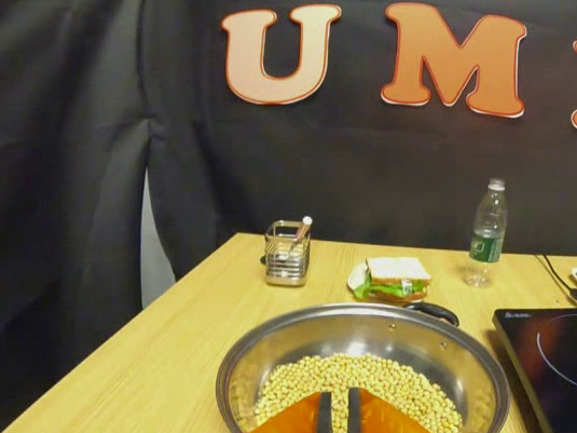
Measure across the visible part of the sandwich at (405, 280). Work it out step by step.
True size ≈ 11.7 cm
Edges: (365, 280), (430, 280)
Size in pixels = 430 - 365 = 65 px
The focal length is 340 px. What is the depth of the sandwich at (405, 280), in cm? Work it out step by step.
Depth = focal length × true size / size in pixels = 340 × 11.7 / 65 = 61.2 cm
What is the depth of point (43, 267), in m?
0.577
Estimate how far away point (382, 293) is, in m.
0.580
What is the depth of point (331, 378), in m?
0.344
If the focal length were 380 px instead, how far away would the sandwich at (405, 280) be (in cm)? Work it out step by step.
Depth = focal length × true size / size in pixels = 380 × 11.7 / 65 = 68.4 cm
